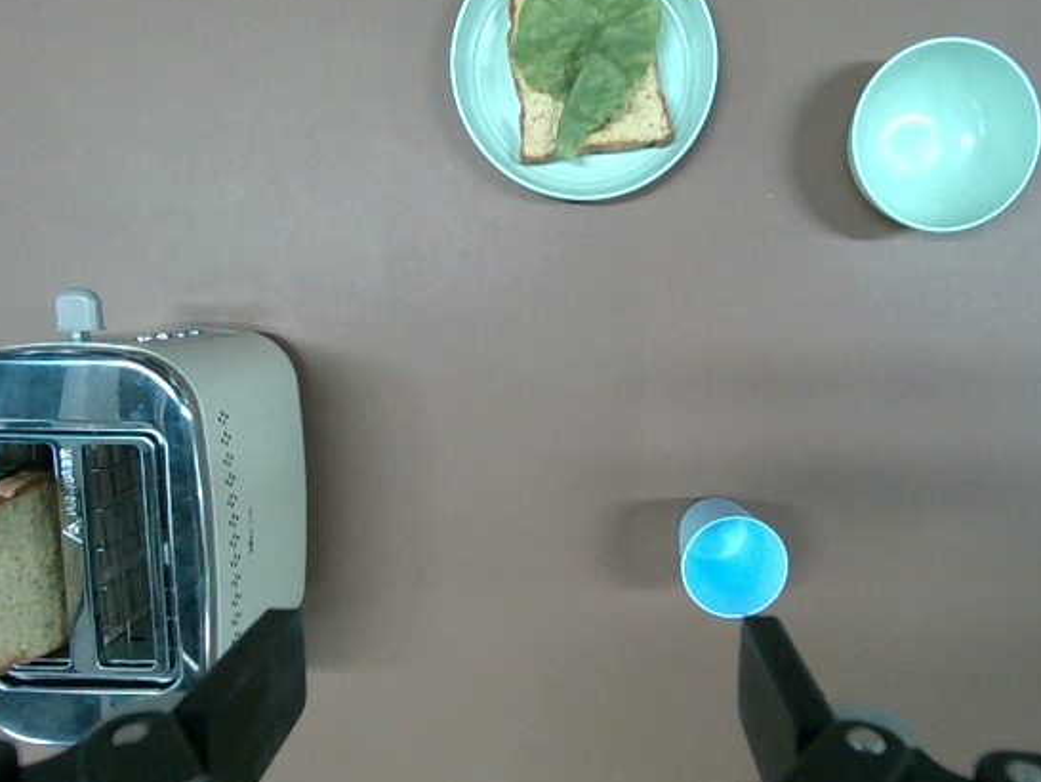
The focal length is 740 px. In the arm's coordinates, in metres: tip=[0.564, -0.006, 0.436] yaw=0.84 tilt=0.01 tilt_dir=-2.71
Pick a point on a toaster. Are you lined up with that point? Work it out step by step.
Toaster: at (168, 430)
Spot straight below the gripper: (564, 407)
Offset right in the picture ≈ -0.227 m
Offset up in the picture ≈ 0.014 m (measured parallel to the ground, though from here the point appears below the landing spot)
Picture right, in the arm's axes = (cos(yaw), sin(yaw)) = (cos(0.84), sin(0.84)) = (0.667, 0.745)
Picture up, in the arm's axes = (-sin(yaw), cos(yaw)) = (-0.745, 0.667)
Move = offset right * picture right + offset up * picture up = -0.227 * (0.667, 0.745) + 0.014 * (-0.745, 0.667) = (-0.162, -0.160) m
Target = tip + move = (0.564, -0.006) + (-0.162, -0.160) = (0.402, -0.166) m
Distance to move = sqrt((-0.162)^2 + (-0.160)^2) = 0.228 m
Lined up (within 0.02 m)? 0.228 >= 0.02, so no
